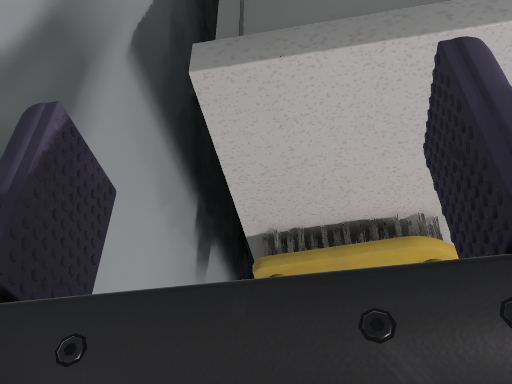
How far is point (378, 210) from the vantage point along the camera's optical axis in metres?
0.361

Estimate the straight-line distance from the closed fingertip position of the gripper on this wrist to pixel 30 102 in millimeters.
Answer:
116

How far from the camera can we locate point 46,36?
21.4 centimetres

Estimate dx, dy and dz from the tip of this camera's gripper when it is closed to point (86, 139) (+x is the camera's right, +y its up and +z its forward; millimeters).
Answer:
(-86, 9, 110)

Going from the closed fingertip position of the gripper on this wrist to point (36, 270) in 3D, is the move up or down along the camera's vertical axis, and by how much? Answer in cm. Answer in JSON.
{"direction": "down", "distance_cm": 3.5}

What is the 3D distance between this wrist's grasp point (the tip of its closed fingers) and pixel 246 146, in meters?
0.178

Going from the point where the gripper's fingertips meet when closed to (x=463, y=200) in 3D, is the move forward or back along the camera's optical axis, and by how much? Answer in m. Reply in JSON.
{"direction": "back", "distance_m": 0.028}

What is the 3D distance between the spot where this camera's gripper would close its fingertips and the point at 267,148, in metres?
0.180

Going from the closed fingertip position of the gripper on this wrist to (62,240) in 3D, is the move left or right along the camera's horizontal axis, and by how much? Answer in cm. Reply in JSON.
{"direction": "left", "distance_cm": 4.7}

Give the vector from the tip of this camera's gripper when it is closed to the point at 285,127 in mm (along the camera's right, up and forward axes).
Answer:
(20, 23, 165)

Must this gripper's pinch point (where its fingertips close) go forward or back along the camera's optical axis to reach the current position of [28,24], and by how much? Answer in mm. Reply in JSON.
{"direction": "forward", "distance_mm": 71}

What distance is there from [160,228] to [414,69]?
0.644ft

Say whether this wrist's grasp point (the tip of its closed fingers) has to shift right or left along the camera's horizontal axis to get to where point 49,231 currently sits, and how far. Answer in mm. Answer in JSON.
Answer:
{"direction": "left", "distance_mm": 48}

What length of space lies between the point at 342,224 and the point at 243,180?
0.309ft

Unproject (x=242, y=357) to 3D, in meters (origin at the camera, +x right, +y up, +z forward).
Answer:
(-0.002, -0.022, 0.062)

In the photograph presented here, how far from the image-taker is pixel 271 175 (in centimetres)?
33.0

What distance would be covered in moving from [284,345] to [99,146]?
216 millimetres

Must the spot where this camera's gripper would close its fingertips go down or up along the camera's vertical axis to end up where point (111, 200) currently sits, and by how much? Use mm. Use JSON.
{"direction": "down", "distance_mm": 21}

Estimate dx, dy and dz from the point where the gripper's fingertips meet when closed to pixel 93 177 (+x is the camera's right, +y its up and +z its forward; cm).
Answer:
(-4.6, -1.4, 0.4)

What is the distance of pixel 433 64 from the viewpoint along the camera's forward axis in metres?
0.260
